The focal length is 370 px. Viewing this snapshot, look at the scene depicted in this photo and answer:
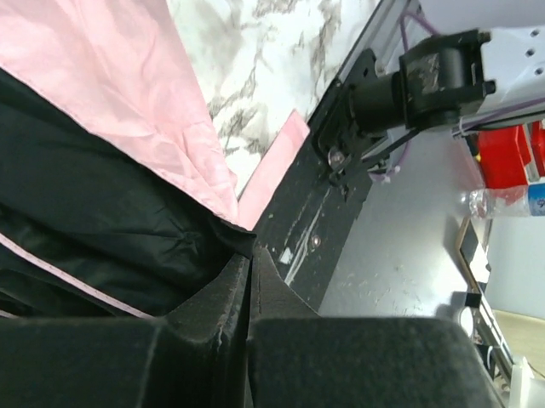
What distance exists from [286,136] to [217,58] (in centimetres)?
10.0

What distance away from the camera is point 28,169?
0.372ft

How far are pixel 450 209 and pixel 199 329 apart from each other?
0.708 meters

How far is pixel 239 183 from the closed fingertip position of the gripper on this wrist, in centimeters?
17.8

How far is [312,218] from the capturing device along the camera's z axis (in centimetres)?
38.9

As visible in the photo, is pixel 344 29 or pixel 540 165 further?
pixel 540 165

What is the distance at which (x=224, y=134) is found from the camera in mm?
313

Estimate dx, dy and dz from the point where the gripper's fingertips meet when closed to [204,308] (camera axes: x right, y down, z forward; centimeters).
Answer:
(-0.8, 0.3, -6.5)

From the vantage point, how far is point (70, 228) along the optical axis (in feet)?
0.382

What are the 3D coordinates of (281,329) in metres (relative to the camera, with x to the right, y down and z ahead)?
(0.001, 0.012, 0.034)

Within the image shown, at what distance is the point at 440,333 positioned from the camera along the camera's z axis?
0.034 m

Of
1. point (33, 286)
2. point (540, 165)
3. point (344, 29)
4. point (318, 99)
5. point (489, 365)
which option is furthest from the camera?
point (540, 165)

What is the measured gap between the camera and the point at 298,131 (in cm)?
38.4

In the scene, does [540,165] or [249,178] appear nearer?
[249,178]

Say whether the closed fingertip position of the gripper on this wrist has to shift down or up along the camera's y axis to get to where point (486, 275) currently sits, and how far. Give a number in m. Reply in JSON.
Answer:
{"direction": "down", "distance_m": 0.133}

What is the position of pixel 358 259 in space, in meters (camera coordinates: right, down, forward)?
(0.104, 0.067, 0.445)

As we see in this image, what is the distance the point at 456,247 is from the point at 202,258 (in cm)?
67.2

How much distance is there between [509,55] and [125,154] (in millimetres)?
356

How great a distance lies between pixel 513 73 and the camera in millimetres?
331

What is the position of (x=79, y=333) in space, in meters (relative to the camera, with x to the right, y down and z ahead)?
(-0.018, 0.012, 0.034)

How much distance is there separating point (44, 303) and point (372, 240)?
39.9 cm

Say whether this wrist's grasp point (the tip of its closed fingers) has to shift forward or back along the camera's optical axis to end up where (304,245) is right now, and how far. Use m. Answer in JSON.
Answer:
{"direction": "forward", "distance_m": 0.226}

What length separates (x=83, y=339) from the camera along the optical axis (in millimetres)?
33

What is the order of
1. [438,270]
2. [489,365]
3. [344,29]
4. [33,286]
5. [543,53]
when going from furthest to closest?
[489,365]
[438,270]
[344,29]
[543,53]
[33,286]

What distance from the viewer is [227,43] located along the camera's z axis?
1.061 feet

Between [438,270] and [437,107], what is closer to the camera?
[437,107]

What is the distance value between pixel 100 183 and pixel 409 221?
50.5cm
